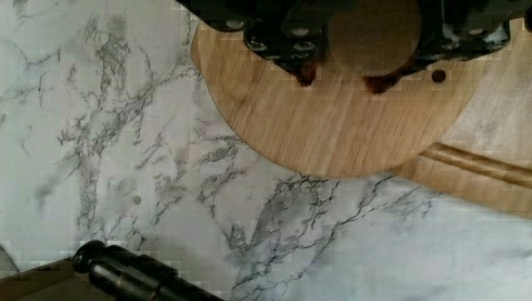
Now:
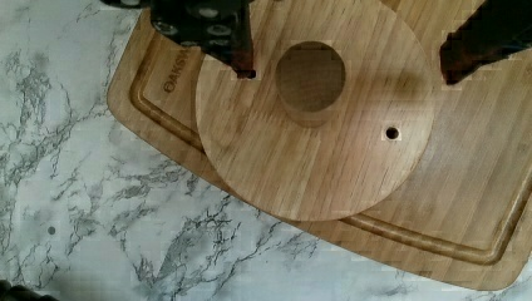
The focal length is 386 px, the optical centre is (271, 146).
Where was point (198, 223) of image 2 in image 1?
[292, 185]
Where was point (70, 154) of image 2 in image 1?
[153, 119]
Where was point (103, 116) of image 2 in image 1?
[186, 76]
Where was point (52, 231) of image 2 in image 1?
[137, 201]
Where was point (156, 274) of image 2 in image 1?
[248, 241]
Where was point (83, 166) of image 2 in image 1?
[167, 130]
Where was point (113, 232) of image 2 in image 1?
[201, 198]
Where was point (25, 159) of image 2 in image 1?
[107, 128]
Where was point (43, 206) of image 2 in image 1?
[127, 175]
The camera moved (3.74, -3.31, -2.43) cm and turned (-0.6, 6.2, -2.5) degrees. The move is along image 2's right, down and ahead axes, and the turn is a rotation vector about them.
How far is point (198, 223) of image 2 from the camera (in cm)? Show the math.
Same point in image 1: (292, 185)
Lens distortion: small
Without the rotation = (292, 185) rotated by (0.6, -6.2, 2.5) degrees = (249, 181)
Disparity in x = 249 - 198 = 51 px
Pixels from centre = 249 - 271 = -22 px
Depth = (focal length * move right - pixels from centre * move ahead) / disparity = (386 * 3.74 - (-22) * (-2.43)) / 51 = (1443.64 - 53.46) / 51 = 1390.18 / 51 = 27.3 cm
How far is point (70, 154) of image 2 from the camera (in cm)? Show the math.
Same point in image 1: (153, 119)
Lens distortion: small
Without the rotation = (153, 119) rotated by (0.6, -6.2, 2.5) degrees = (107, 107)
Disparity in y = 107 - 154 = -47 px
Pixels from centre = 107 - 146 = -39 px
Depth = (focal length * move down - pixels from centre * move ahead) / disparity = (386 * (-3.31) - (-39) * (-2.43)) / (-47) = (-1277.66 - 94.77) / (-47) = -1372.43 / (-47) = 29.2 cm
